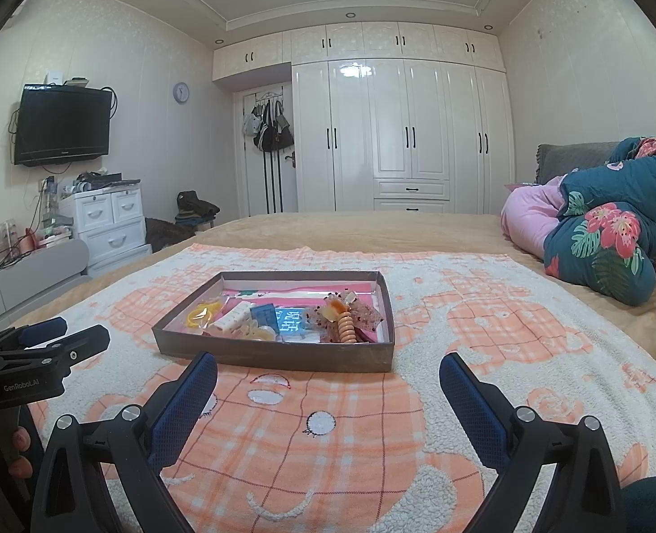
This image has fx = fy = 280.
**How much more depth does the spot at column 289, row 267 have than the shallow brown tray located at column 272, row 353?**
35.8cm

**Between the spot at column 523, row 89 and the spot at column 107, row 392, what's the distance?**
335.0cm

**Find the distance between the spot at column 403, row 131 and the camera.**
248.9cm

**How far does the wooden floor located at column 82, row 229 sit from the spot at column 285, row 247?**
wooden floor not visible

